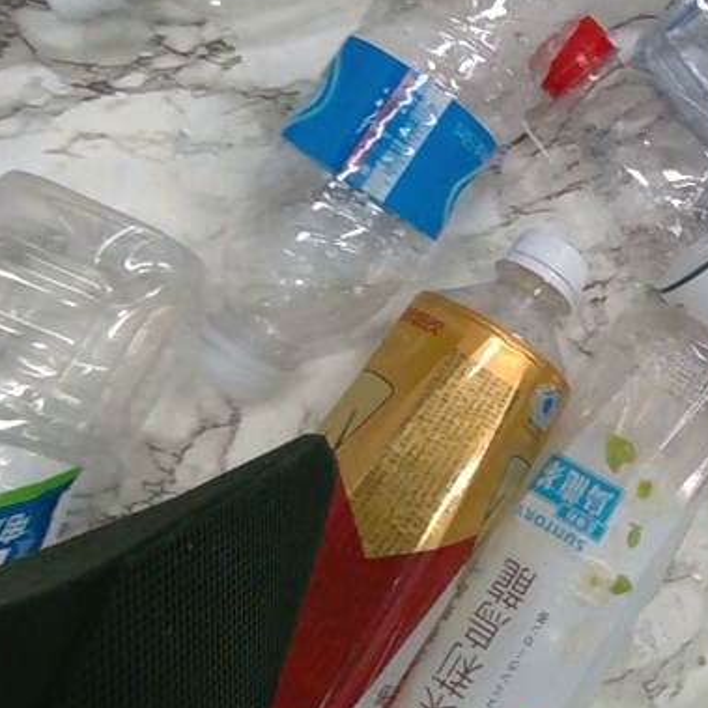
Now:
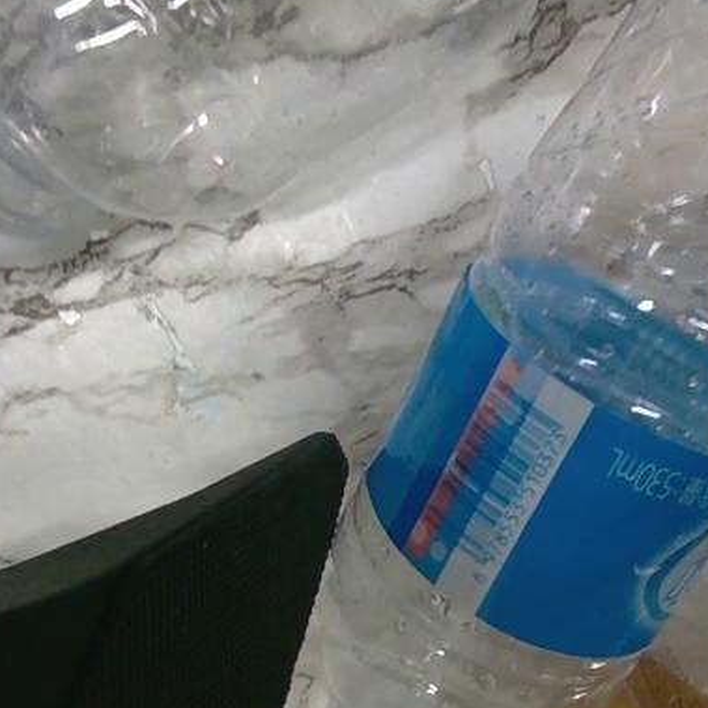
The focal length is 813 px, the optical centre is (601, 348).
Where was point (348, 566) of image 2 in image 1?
[297, 176]
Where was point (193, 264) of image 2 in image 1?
[199, 78]
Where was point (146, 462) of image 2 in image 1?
[155, 185]
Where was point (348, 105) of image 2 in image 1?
[298, 10]
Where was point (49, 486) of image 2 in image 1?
[92, 190]
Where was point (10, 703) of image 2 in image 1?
on the gripper
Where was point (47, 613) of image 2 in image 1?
on the gripper
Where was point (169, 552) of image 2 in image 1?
on the gripper
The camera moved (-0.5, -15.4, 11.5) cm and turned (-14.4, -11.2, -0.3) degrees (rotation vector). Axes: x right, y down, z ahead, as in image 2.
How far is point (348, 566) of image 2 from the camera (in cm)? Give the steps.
Match in image 1: (297, 176)
Lens distortion: small
Corrected for the turn = (297, 176) rotated by (14.4, 11.2, 0.3) degrees = (452, -40)
Disparity in y = -40 - 566 = -606 px
Pixels from centre = -40 - 348 = -388 px
Depth = (focal length * move down - pixels from centre * move ahead) / disparity = (813 * (-15.4) - (-388) * 11.5) / (-606) = (-12520.2 - (-4462)) / (-606) = -8058.2 / (-606) = 13.3 cm
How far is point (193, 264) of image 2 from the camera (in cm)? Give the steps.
Match in image 1: (199, 78)
Lens distortion: small
Corrected for the turn = (199, 78) rotated by (14.4, 11.2, 0.3) degrees = (349, -144)
Disparity in y = -144 - 264 = -408 px
Pixels from centre = -144 - 348 = -492 px
Depth = (focal length * move down - pixels from centre * move ahead) / disparity = (813 * (-15.4) - (-492) * 11.5) / (-408) = (-12520.2 - (-5658)) / (-408) = -6862.2 / (-408) = 16.8 cm
